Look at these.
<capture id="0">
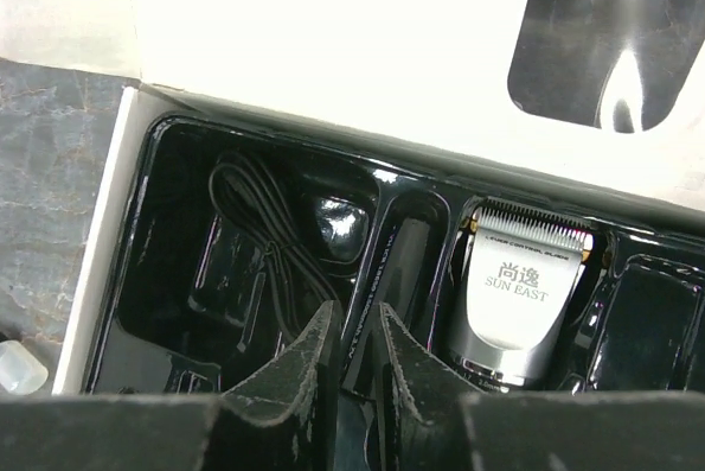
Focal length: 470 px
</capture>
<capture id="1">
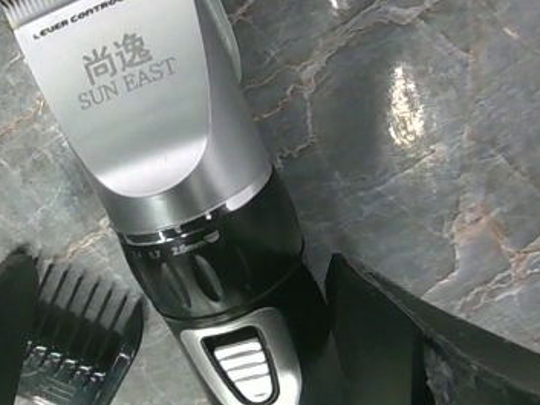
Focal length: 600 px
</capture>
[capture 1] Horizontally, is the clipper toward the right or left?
left
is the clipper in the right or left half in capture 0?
right
